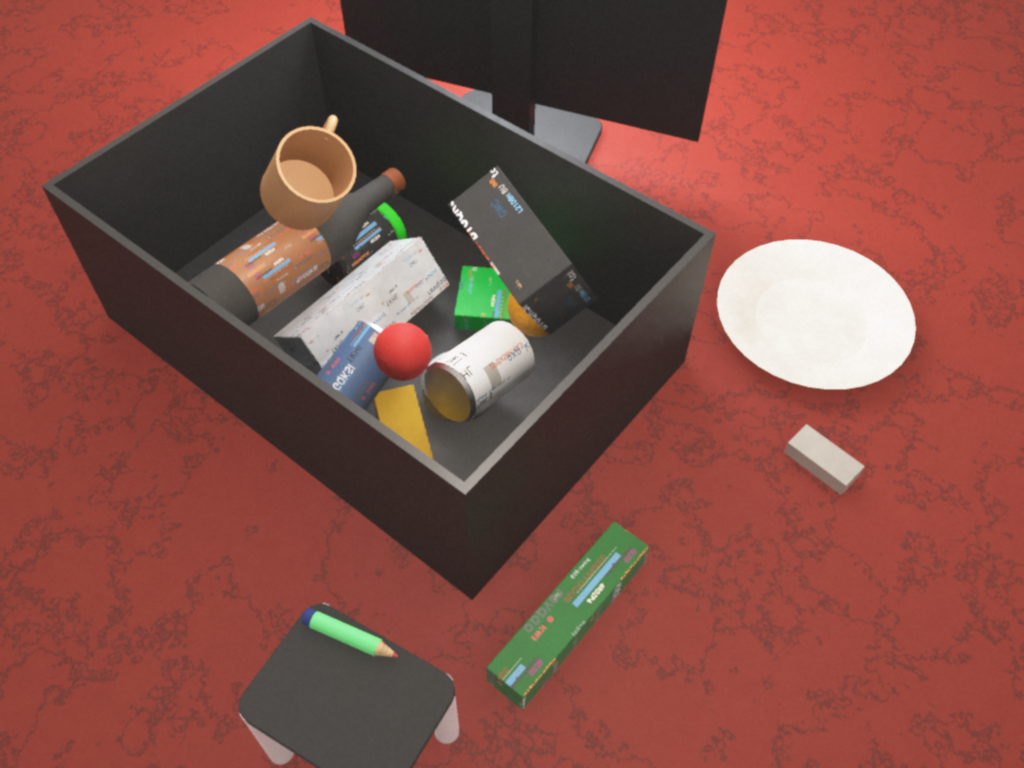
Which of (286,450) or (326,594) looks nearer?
(326,594)

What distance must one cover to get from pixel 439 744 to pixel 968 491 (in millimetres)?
639

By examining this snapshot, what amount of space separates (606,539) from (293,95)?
2.322ft

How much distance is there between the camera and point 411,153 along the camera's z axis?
127.2 centimetres

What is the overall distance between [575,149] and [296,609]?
76.3cm

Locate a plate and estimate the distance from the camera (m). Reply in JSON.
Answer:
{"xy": [816, 314], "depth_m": 1.235}

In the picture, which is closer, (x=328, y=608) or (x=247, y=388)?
(x=328, y=608)

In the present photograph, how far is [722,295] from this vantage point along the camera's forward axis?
4.036ft

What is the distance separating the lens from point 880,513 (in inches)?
42.27

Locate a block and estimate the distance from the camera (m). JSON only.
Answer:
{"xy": [823, 459], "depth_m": 1.090}

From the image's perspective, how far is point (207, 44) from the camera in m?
1.56

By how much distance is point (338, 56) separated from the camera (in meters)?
1.24

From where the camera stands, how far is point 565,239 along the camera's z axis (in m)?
1.18

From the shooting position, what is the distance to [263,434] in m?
1.12

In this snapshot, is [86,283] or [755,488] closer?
[755,488]

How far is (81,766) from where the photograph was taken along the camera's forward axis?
0.91 meters

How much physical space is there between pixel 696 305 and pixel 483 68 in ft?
1.60

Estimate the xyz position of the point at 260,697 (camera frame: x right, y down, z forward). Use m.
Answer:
(-0.211, 0.263, 0.821)

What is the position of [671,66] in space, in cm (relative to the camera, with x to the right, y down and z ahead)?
(20.2, -40.1, 123.8)
